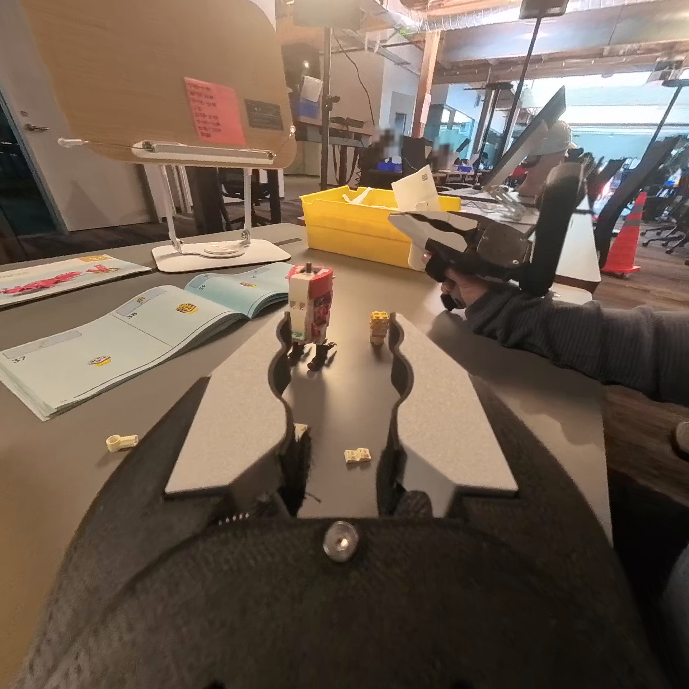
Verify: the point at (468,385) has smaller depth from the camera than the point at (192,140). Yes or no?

Yes

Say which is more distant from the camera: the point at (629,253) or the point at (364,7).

The point at (364,7)

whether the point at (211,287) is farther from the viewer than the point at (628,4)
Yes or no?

No

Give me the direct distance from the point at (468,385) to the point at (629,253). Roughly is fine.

3.9 m

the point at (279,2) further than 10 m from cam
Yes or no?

No

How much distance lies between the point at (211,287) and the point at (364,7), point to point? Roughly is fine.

6.0 m

